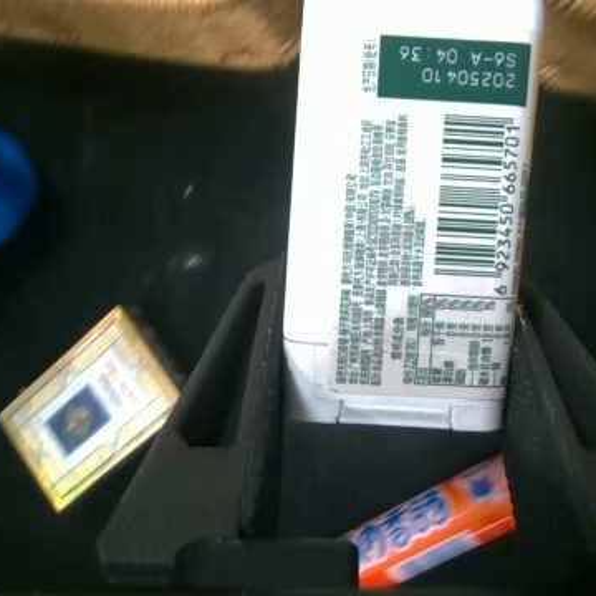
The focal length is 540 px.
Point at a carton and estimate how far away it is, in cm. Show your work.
Location: (414, 199)
Opposite edges: (292, 201), (520, 217)
Size in the image = sqrt((520 - 292)^2 + (217 - 201)^2) = 229 px
True size ≈ 4.7 cm
Distance from the camera = focal length * true size / size in the image = 540 * 4.7 / 229 = 11.1 cm
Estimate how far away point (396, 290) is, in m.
0.109
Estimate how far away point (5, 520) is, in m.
0.301
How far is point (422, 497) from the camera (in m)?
0.233
